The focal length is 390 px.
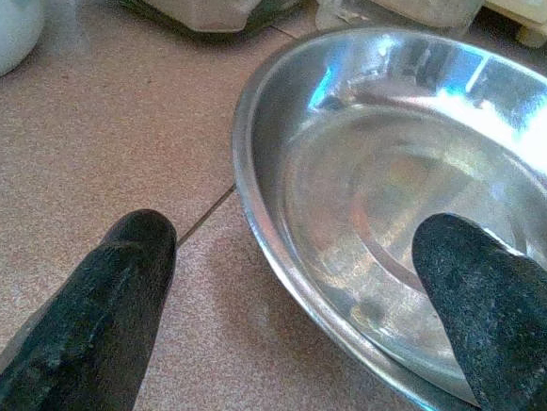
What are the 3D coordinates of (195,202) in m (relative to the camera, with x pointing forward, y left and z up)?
(0.131, 0.027, 0.001)

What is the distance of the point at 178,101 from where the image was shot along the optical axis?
0.531ft

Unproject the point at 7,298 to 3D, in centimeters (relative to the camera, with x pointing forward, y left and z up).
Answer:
(10.3, 7.3, -2.5)

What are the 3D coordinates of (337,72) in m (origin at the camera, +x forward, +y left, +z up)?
(0.171, -0.029, 0.060)

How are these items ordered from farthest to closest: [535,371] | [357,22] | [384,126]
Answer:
[357,22] > [384,126] > [535,371]

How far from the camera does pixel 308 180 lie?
0.481ft

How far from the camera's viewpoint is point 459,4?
194 mm

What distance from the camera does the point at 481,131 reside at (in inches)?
7.31

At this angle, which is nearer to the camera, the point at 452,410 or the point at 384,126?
the point at 452,410

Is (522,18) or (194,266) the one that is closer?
(194,266)

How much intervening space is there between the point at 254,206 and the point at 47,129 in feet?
0.313

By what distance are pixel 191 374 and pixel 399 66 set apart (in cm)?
16.3

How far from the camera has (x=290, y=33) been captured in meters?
0.211

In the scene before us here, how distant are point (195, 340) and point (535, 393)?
7.7cm

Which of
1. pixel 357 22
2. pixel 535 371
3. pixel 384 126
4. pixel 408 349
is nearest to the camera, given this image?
pixel 535 371

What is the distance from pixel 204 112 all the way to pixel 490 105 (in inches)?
5.39

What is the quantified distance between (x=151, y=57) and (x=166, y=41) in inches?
0.58

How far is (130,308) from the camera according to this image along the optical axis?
0.223ft

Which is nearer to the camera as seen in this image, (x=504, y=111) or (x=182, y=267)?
(x=182, y=267)

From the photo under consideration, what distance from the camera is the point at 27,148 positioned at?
0.442 ft

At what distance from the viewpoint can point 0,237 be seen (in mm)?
113

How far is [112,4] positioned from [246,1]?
8.2 centimetres

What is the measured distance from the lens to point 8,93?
0.488 ft
